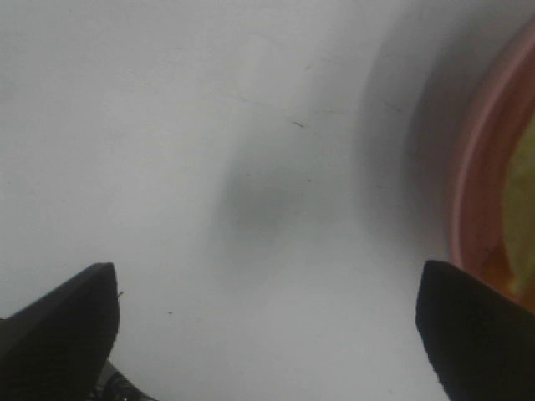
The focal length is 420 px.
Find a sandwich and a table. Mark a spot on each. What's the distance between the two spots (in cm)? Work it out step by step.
Sandwich: at (520, 195), depth ~ 17.6 cm
Table: at (166, 125), depth ~ 19.5 cm
Difference in the image plane ~ 15.6 cm
Depth difference = 19.5 - 17.6 = 1.9 cm
Straight-line distance = sqrt(difference in the image plane**2 + depth difference**2) = sqrt(15.6**2 + 1.9**2) = 15.7 cm
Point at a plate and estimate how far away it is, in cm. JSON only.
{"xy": [468, 192], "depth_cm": 18.5}
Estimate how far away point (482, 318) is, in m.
0.09
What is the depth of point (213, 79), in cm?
19.0
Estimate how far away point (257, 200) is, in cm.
20.1
